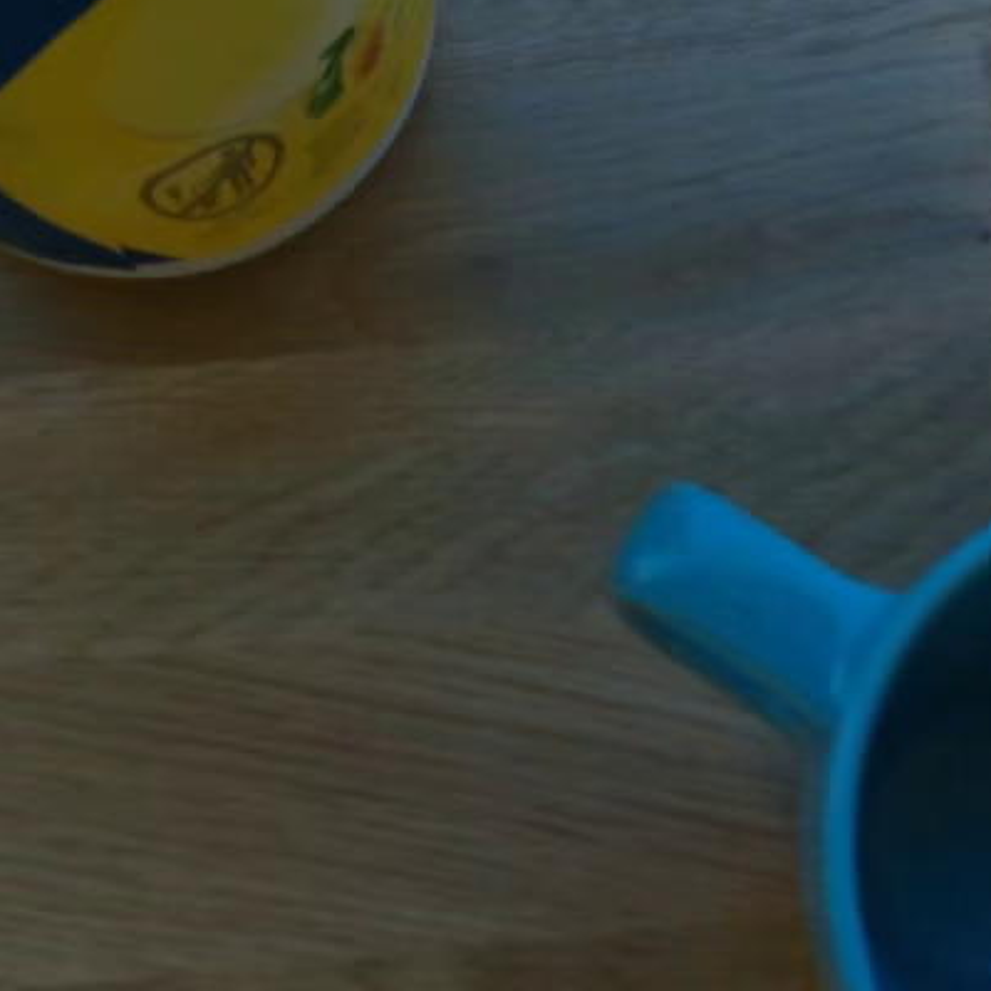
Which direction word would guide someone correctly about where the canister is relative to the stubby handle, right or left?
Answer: left
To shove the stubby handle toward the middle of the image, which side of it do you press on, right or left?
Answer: right
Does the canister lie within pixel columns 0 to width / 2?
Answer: yes
